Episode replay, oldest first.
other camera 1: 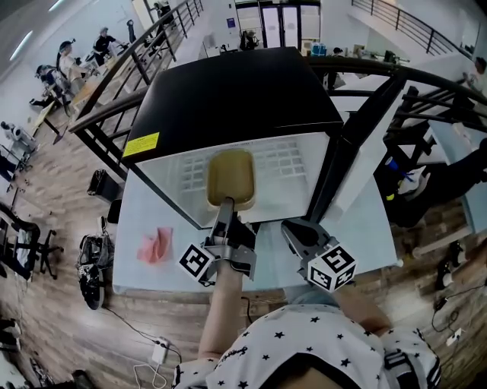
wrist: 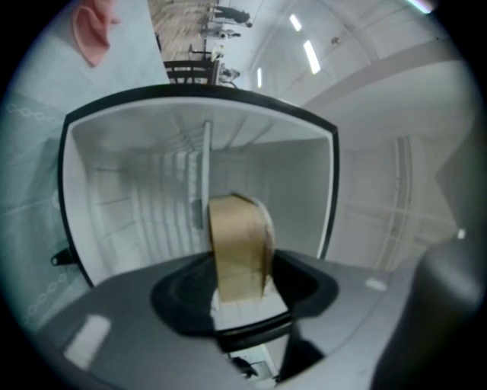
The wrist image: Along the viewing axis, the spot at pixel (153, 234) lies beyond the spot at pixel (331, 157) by 4.3 in.
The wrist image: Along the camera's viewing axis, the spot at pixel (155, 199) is 10.4 in out.
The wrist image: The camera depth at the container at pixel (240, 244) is 3.3 in.
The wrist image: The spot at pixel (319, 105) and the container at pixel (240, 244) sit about 64.4 in from each other.
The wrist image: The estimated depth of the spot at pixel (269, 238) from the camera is 3.6 in.
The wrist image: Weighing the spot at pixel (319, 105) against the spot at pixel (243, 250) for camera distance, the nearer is the spot at pixel (243, 250).
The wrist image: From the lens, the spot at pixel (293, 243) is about 9.4 in away.
